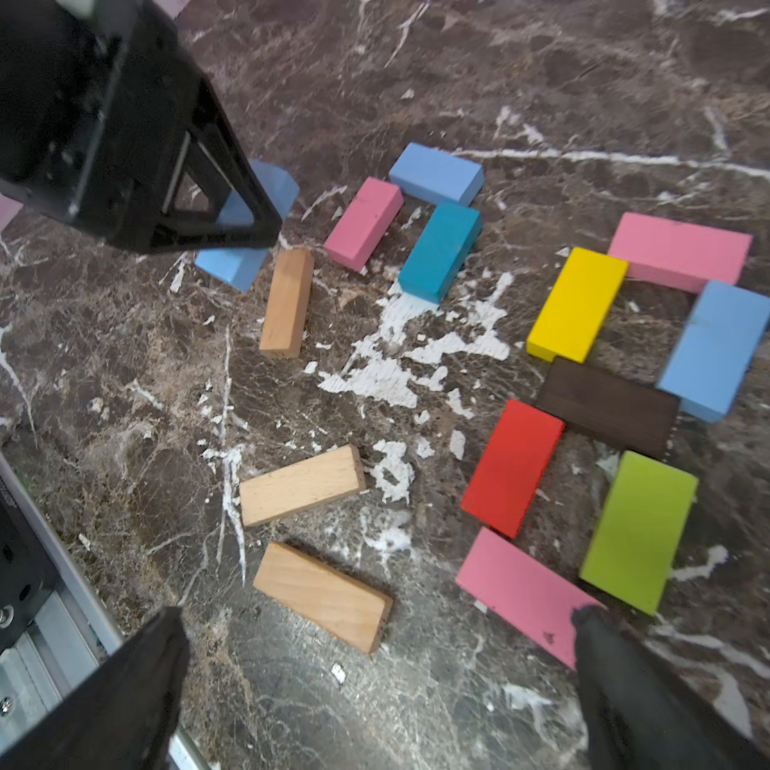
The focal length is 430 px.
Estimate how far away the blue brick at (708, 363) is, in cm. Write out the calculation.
True size ≈ 6.3 cm
Edges: (686, 412), (743, 289)
Size in the image = √((743 − 686)² + (412 − 289)²) = 136 px
Distance from the camera = focal length × true size / size in the image = 430 × 6.3 / 136 = 19.9 cm
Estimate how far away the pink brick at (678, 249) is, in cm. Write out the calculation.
True size ≈ 3.2 cm
Edges: (672, 286), (684, 223)
Size in the image = √((684 − 672)² + (286 − 223)²) = 64 px
Distance from the camera = focal length × true size / size in the image = 430 × 3.2 / 64 = 21.5 cm
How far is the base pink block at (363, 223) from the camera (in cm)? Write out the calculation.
True size ≈ 6.5 cm
Edges: (339, 262), (390, 183)
Size in the image = √((390 − 339)² + (262 − 183)²) = 94 px
Distance from the camera = focal length × true size / size in the image = 430 × 6.5 / 94 = 29.7 cm
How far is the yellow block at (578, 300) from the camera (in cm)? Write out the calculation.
True size ≈ 6.4 cm
Edges: (550, 360), (601, 254)
Size in the image = √((601 − 550)² + (360 − 254)²) = 118 px
Distance from the camera = focal length × true size / size in the image = 430 × 6.4 / 118 = 23.3 cm
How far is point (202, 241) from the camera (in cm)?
17.9
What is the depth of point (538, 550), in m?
0.215
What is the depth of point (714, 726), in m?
0.063
